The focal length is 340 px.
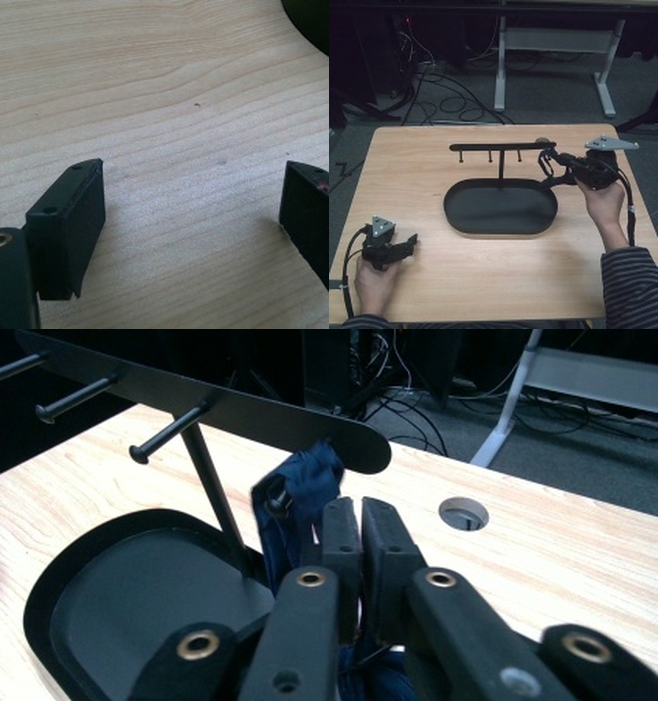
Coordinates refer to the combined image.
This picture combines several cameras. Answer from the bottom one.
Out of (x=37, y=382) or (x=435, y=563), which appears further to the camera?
(x=37, y=382)

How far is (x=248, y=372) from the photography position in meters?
1.394

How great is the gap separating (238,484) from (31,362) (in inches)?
8.68

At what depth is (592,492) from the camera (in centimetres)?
125.7

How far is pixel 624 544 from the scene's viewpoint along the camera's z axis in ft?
1.011

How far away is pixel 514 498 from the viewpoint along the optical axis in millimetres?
356

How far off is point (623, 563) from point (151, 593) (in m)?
0.417

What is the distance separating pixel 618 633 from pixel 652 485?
1.434 metres

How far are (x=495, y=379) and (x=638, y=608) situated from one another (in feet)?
5.593

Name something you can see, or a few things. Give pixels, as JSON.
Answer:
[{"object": "cloth strap", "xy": [300, 494]}]

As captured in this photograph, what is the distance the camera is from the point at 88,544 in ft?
1.053

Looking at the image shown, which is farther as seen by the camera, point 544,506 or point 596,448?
point 596,448

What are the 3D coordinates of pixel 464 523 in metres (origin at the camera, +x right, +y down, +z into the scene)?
(0.141, 0.009, 0.350)

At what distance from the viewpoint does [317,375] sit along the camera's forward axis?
4.855 feet

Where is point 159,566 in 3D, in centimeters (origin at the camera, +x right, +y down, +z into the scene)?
(-16.1, 5.0, 31.9)

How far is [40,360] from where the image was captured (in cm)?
20.3

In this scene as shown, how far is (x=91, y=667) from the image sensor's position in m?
0.256

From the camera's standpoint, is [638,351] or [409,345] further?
[409,345]
